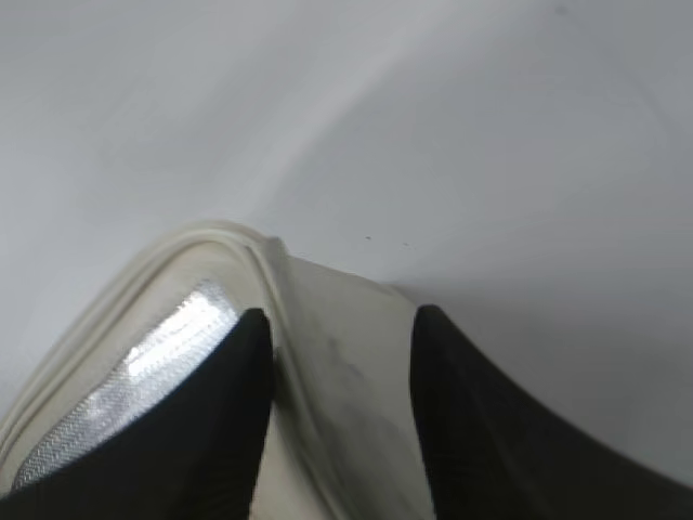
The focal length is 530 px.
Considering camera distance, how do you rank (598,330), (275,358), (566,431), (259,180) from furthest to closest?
(259,180) → (598,330) → (275,358) → (566,431)

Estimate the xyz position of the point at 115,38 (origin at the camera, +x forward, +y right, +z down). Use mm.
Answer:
(393, -171, -148)

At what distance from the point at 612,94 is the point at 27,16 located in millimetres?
468

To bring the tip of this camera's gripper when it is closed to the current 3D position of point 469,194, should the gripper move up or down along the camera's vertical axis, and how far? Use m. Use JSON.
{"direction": "up", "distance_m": 0.047}

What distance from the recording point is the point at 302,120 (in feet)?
0.982

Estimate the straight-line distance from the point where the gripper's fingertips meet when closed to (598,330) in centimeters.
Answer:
13.6

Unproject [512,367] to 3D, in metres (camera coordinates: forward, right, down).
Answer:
(0.226, 0.069, 0.054)

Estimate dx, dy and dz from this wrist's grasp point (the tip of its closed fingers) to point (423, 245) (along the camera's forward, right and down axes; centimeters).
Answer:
(13.2, 3.7, -2.3)

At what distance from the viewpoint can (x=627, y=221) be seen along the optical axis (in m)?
0.214

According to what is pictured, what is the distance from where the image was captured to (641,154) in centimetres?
21.6

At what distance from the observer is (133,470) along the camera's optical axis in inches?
2.53

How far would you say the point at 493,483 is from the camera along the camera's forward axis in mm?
64

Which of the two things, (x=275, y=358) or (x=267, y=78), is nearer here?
(x=275, y=358)

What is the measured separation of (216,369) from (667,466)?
18.3 cm

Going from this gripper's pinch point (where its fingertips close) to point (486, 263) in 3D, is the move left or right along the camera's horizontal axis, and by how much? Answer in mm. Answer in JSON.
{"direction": "right", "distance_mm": 63}

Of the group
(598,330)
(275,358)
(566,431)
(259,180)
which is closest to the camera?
(566,431)

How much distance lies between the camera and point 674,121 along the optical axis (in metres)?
0.213

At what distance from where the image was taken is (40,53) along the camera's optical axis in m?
0.436

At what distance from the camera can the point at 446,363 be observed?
0.300 ft

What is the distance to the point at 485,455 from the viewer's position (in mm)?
68

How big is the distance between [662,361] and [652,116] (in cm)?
9.7

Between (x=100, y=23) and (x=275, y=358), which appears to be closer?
(x=275, y=358)

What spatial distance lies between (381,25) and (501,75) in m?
0.075

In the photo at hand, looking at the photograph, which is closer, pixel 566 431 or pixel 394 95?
pixel 566 431

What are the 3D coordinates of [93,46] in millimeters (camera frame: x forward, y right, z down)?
(405, -193, -147)

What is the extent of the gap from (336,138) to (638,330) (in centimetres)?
16.9

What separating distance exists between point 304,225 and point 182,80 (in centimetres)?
14.5
